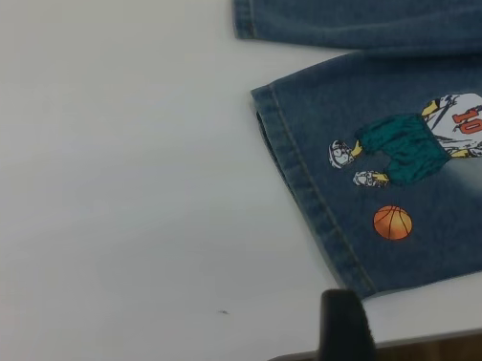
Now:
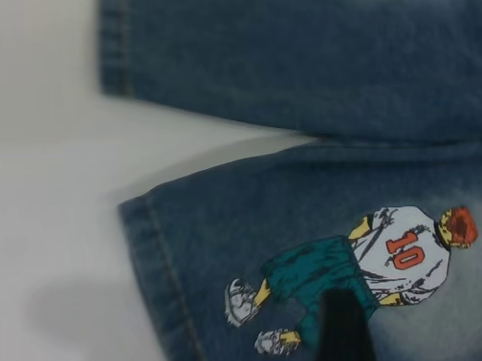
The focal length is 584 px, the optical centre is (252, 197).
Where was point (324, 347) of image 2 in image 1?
on the gripper
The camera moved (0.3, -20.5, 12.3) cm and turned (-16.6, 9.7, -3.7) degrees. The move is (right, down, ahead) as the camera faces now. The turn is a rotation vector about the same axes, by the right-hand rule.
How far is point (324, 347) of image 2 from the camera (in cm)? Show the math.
Match in image 1: it moves with the camera, so can't triangulate
Depth ≈ 10.2 cm
